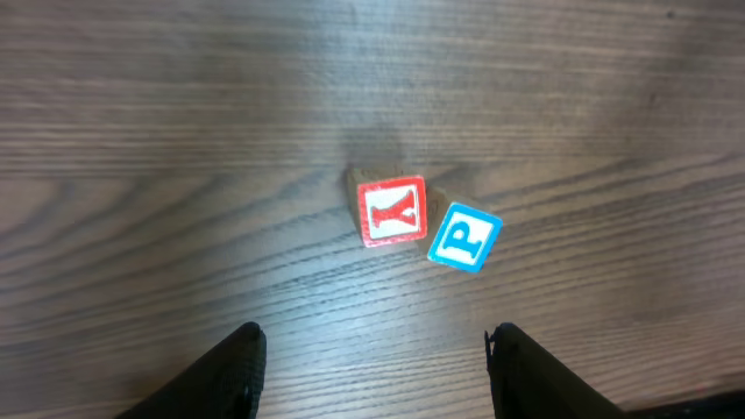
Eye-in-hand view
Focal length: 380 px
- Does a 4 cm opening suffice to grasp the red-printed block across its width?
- Yes.
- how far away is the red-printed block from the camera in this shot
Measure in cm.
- Around 16.4 cm.
